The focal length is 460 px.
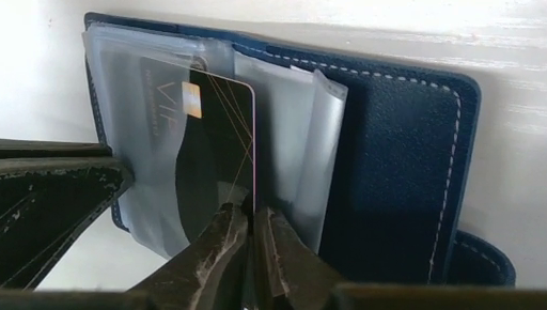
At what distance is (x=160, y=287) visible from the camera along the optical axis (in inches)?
3.09

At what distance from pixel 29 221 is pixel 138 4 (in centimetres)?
9.3

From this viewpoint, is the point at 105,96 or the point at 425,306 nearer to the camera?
the point at 425,306

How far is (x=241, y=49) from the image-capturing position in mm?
149

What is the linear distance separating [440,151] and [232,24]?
79 mm

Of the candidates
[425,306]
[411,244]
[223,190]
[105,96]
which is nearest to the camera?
[425,306]

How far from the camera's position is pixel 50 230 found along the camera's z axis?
17.5 cm

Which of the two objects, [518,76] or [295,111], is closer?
[518,76]

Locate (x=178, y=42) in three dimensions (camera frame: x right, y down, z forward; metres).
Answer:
(-0.033, -0.039, 0.159)

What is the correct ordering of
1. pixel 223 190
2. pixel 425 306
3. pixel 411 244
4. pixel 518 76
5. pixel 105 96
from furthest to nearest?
pixel 105 96, pixel 223 190, pixel 411 244, pixel 518 76, pixel 425 306

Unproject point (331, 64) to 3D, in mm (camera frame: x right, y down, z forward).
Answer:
(17, -26, 132)

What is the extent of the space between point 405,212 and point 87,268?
215mm

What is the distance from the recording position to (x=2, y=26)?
246 millimetres

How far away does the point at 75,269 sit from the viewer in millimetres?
284

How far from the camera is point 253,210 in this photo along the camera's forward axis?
0.504ft

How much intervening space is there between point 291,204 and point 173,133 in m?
0.054

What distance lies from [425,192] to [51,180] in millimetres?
133

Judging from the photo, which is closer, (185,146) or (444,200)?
(444,200)

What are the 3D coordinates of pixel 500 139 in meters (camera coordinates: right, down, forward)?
(0.057, -0.004, 0.117)

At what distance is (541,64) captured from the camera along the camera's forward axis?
0.351 feet

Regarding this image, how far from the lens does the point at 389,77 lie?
12.3 cm

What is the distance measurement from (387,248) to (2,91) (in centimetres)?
24.5

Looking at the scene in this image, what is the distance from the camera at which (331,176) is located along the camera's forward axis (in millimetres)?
138
